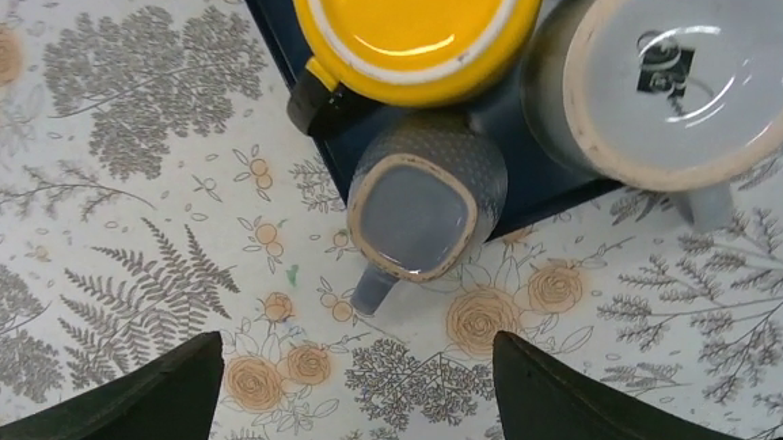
Q: To guard the round white ceramic mug at (657, 83) against a sideways collision with the yellow mug at (413, 27), on which side of the round white ceramic mug at (657, 83) should a bumper go, left or right?
A: left
Q: Which side of the round white ceramic mug at (657, 83), right or left in the image, would need padding to protect it from a sideways knock against the yellow mug at (413, 27)?
A: left
Q: If this photo were rotated 180 degrees, would the dark blue tray at (543, 188) end up right of centre?
A: no
